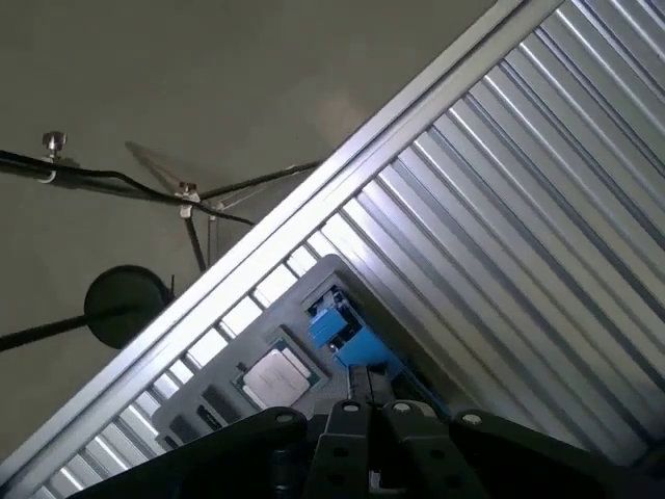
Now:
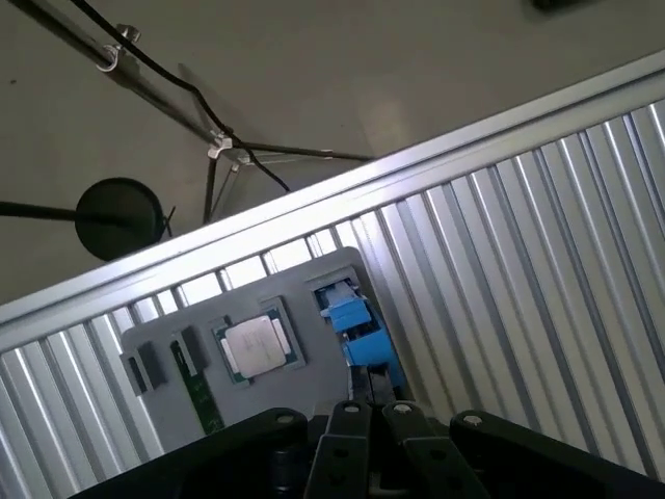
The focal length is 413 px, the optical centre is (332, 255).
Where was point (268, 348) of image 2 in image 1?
[289, 379]
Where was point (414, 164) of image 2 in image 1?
[357, 155]
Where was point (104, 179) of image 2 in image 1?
[100, 274]
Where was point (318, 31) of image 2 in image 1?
[241, 61]
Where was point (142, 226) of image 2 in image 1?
[152, 304]
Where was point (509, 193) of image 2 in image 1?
[458, 146]
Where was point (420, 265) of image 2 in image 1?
[403, 249]
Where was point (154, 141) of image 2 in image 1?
[131, 222]
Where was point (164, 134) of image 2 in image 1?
[138, 212]
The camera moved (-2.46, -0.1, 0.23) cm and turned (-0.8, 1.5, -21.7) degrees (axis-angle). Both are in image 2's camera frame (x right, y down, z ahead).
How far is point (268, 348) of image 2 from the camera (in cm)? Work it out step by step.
Match in image 1: (289, 379)
Lens distortion: small
Corrected for the turn = (289, 379) rotated by (0.8, -1.5, 21.7) degrees = (237, 347)
Parallax in x = 237 - 268 = -31 px
Pixels from centre = 237 - 332 = -95 px
Depth = (focal length * move right - pixels from centre * move ahead) / parallax = (413 * (-2.46) - (-95) * 0.23) / (-31) = (-1015.98 - (-21.85)) / (-31) = -994.13 / (-31) = 32.1 cm
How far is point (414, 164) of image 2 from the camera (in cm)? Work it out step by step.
Match in image 1: (357, 155)
Lens distortion: small
Corrected for the turn = (357, 155) rotated by (0.8, -1.5, 21.7) degrees = (383, 164)
Parallax in x = 383 - 414 = -31 px
Pixels from centre = 383 - 332 = 51 px
Depth = (focal length * move right - pixels from centre * move ahead) / parallax = (413 * (-2.46) - 51 * 0.23) / (-31) = (-1015.98 - 11.73) / (-31) = -1027.71 / (-31) = 33.2 cm
